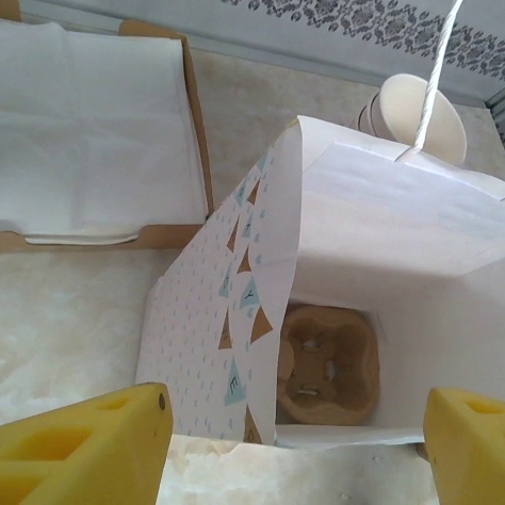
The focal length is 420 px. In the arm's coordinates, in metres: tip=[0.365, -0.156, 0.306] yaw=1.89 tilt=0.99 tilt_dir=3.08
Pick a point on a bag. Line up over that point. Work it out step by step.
Bag: at (324, 367)
Where the gripper would land: (113, 432)
Offset right in the image ≈ 0.189 m
Offset up in the image ≈ 0.066 m
Image right, in the arm's axes = (cos(yaw), sin(yaw)) = (cos(1.89), sin(1.89)) = (-0.314, 0.949)
Image up, in the arm's axes = (-sin(yaw), cos(yaw)) = (-0.949, -0.314)
Move = offset right * image right + offset up * image up = 0.189 * (-0.314, 0.949) + 0.066 * (-0.949, -0.314) = (-0.122, 0.159) m
New position = tip + move = (0.365, -0.156) + (-0.122, 0.159) = (0.243, 0.003) m
Length of the move = sqrt((-0.122)^2 + 0.159^2) = 0.200 m
Lined up before moving (within 0.02 m)? 0.200 >= 0.02, so no
